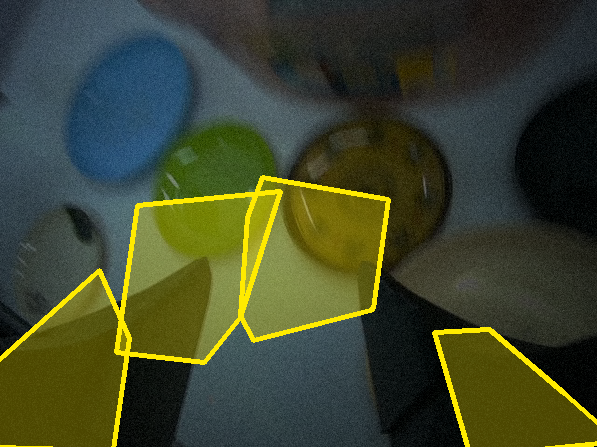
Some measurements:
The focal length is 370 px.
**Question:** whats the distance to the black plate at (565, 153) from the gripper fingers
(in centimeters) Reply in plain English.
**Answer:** Roughly 25.4 centimeters.

